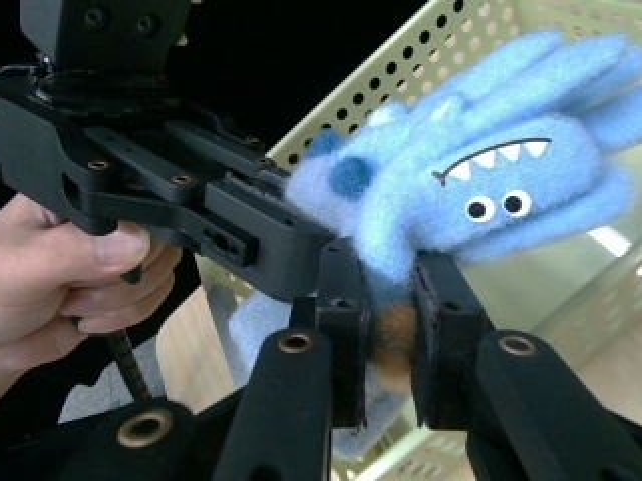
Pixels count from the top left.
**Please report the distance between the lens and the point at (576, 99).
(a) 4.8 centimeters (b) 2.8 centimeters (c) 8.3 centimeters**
(c)

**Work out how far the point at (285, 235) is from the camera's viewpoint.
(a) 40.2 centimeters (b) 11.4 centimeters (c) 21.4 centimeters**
(b)

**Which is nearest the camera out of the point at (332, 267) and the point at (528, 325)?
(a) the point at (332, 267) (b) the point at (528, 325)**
(a)

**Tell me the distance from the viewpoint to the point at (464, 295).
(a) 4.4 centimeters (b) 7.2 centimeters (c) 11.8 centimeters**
(b)

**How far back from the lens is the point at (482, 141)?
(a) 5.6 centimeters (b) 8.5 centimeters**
(b)

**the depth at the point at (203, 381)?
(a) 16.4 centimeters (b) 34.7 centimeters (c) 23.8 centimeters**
(b)

